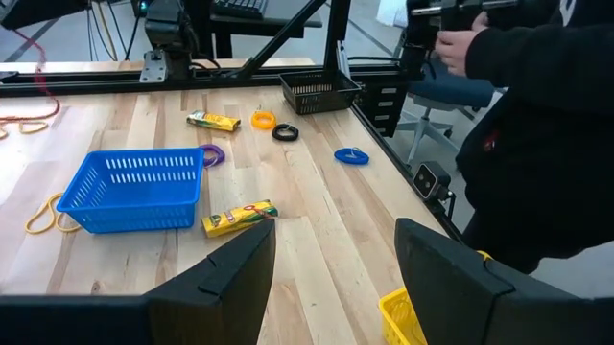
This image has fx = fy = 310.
Can you tell me if the yellow bin at pixel x=397, y=302 is right or left of the yellow crayon pack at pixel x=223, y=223 in this shot? right
On the screen, which way vertically is the yellow crayon pack from the yellow bin at pixel x=397, y=302? Up or down? up
